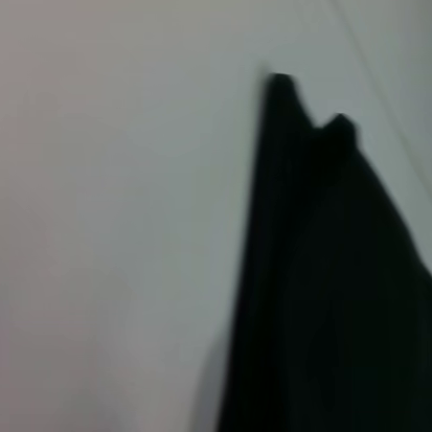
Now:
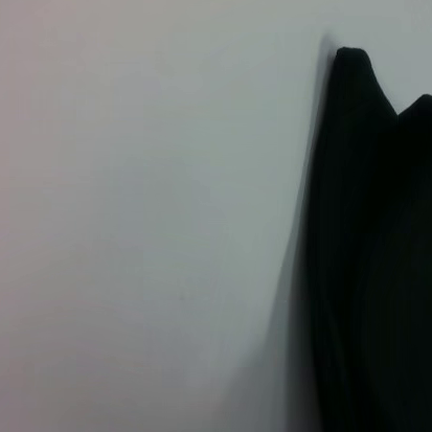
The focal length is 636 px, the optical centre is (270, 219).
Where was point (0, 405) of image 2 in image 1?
[41, 310]
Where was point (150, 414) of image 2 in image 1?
[134, 332]
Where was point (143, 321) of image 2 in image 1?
[128, 266]
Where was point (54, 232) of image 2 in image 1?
[70, 196]
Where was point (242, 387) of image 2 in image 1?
[195, 322]
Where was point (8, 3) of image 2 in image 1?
[37, 31]
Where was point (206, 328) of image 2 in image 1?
[170, 277]
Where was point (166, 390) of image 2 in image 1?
[144, 317]
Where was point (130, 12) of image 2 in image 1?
[114, 40]
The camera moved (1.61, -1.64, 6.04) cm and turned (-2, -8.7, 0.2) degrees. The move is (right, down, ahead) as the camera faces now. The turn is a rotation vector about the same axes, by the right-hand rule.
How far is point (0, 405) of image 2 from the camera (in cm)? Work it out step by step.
In image 1: (41, 310)
Lens distortion: small
Corrected for the turn = (41, 310) rotated by (2, 8.7, -0.2) degrees = (146, 285)
Shift in x = 146 - 0 = 146 px
Pixels from centre = 146 - 270 = -124 px
Depth = (focal length * move right - pixels from centre * move ahead) / shift = (636 * 1.61 - (-124) * 6.04) / 146 = (1023.96 - (-748.96)) / 146 = 1772.92 / 146 = 12.1 cm
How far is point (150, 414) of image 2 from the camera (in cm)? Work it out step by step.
In image 1: (134, 332)
Lens distortion: small
Corrected for the turn = (134, 332) rotated by (2, 8.7, -0.2) degrees = (233, 307)
Shift in y = 307 - 414 = -107 px
Pixels from centre = 307 - 219 = 88 px
Depth = (focal length * move down - pixels from centre * move ahead) / shift = (636 * (-1.64) - 88 * 6.04) / (-107) = (-1043.04 - 531.52) / (-107) = -1574.56 / (-107) = 14.7 cm
